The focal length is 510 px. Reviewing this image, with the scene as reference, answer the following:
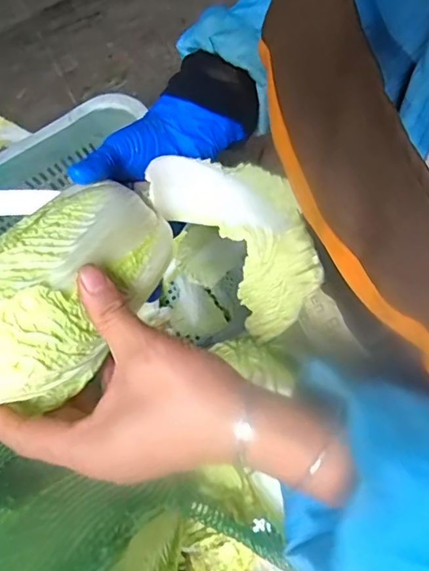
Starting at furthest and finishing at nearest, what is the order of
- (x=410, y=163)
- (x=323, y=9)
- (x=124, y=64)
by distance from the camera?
(x=124, y=64) > (x=323, y=9) > (x=410, y=163)

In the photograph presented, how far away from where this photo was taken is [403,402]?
242mm

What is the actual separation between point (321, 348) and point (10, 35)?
1.735 metres

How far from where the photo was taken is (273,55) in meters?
0.260

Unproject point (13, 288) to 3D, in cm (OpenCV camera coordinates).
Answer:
(-9.6, 0.1, 25.1)

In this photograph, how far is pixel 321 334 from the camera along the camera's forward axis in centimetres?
33.4

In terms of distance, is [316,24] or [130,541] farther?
[130,541]

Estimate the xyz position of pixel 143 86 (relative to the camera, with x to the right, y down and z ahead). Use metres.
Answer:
(-0.198, -0.564, 1.435)

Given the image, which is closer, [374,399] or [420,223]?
[420,223]

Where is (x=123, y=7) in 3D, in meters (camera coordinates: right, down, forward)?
(-0.281, -0.867, 1.574)

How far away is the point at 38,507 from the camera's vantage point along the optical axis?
37.2 cm

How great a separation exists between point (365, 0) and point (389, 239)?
0.101 metres

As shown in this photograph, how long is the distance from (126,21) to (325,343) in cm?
153.6

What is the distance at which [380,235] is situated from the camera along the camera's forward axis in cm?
21.2

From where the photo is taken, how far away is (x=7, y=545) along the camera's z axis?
1.155 ft

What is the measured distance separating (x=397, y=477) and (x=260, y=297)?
169 mm

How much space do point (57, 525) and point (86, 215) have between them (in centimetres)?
22.4

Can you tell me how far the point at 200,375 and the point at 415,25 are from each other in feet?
0.568

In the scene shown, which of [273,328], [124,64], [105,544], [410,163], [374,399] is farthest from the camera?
[124,64]

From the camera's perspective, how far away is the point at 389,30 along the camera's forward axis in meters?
0.205

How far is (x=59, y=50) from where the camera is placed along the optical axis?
62.01 inches

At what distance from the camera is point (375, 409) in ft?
0.771

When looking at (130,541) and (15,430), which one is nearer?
(15,430)
